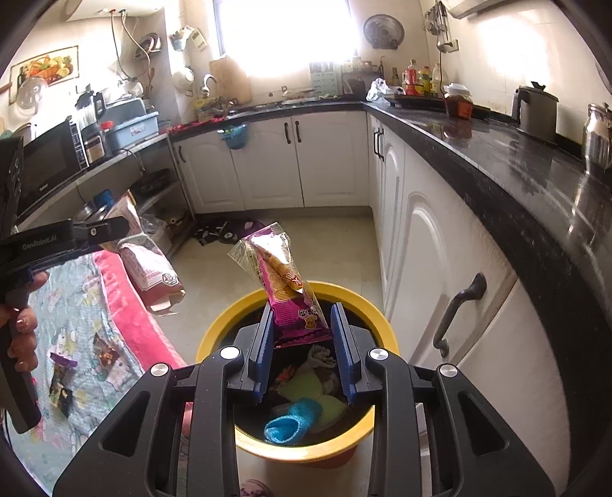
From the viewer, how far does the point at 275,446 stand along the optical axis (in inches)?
7.23

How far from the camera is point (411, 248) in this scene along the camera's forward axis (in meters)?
0.432

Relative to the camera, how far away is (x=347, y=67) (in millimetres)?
1250

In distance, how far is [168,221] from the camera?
4.386ft

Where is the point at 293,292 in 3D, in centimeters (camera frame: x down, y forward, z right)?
(2.1, 11.7, -0.5)

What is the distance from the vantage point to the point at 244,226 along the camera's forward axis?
1559mm

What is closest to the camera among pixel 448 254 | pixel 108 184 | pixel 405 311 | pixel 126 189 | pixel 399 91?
pixel 448 254

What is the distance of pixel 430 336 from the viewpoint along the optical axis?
0.286 meters

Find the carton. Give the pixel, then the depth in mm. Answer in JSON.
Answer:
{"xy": [149, 264], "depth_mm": 156}

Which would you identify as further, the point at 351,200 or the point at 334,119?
the point at 351,200

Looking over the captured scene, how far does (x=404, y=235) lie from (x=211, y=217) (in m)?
1.509

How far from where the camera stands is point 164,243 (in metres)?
1.282

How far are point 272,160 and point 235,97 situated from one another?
2.583 ft

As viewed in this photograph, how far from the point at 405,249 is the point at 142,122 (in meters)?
1.583

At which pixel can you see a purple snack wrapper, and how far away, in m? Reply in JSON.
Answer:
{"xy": [287, 283], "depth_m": 0.121}

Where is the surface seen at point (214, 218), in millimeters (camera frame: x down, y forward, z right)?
(-244, 1665, -666)

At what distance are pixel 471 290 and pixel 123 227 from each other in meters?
0.300

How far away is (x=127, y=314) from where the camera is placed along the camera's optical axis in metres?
0.296

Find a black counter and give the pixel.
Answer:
(516, 164)

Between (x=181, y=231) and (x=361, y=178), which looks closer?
(x=361, y=178)

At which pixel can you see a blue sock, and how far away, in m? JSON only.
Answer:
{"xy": [291, 421], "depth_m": 0.255}

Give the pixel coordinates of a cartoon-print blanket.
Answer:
(77, 306)
